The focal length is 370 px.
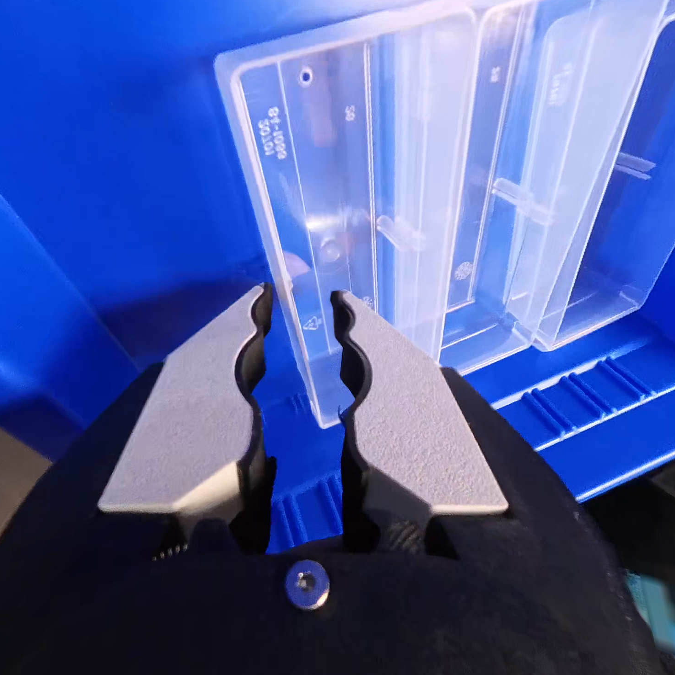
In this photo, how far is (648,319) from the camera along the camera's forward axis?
0.736 feet

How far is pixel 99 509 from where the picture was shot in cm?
6.0

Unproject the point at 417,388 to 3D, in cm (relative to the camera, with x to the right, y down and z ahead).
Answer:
(1.9, 1.2, 9.2)

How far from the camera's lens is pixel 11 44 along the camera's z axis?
8.0cm

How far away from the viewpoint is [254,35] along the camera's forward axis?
0.099 meters

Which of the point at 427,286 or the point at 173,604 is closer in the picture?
the point at 173,604

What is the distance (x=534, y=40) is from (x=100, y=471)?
0.172 m

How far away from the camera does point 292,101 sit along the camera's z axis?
110 mm

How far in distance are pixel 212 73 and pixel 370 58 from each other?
0.155 feet

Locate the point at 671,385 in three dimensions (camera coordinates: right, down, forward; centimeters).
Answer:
(16.7, 2.4, 20.3)

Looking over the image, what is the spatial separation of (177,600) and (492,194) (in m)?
0.173

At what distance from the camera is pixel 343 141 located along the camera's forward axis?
0.125 m

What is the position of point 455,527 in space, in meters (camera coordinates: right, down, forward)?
(0.019, 0.032, 0.065)

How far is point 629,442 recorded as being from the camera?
187 millimetres

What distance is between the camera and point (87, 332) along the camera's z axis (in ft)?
0.406

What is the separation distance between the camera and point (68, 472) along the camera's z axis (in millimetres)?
65

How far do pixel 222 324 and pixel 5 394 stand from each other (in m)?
0.056

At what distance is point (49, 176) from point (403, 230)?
0.385 feet

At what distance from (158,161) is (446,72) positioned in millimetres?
89
